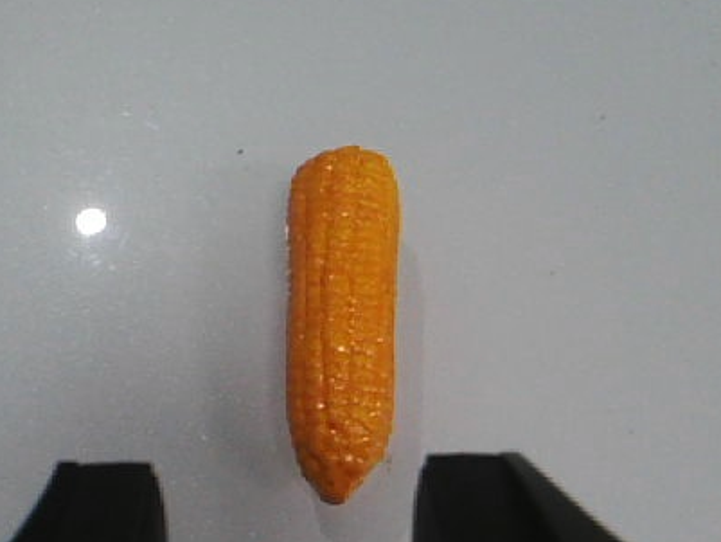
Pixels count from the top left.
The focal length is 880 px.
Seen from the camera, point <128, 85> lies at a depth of 40.0 cm.
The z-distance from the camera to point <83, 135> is 38.5 cm.
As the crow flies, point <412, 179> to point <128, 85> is 13.7 cm.
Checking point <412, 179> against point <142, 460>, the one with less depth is point <142, 460>.
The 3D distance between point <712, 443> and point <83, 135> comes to 28.4 cm.
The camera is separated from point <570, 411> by 34.5 cm.
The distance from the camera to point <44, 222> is 36.4 cm.
